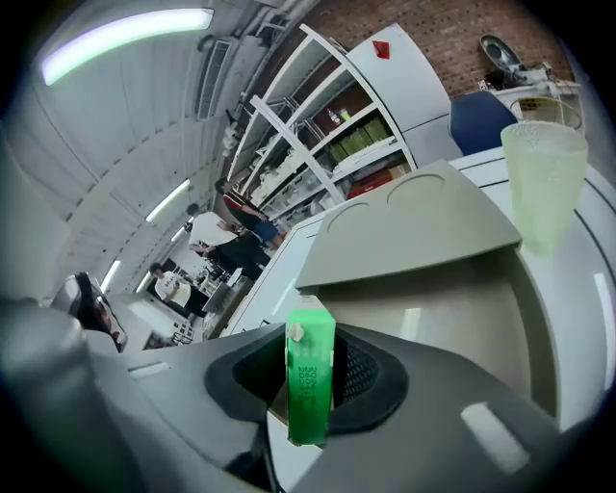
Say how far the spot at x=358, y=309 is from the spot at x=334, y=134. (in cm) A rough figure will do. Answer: 164
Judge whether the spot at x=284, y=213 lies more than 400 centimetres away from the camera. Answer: No
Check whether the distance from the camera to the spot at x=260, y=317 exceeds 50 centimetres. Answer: No
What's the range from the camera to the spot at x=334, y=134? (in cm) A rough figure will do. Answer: 122
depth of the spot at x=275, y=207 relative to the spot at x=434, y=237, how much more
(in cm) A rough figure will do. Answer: 250
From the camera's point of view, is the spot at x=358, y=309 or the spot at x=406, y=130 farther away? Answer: spot at x=406, y=130
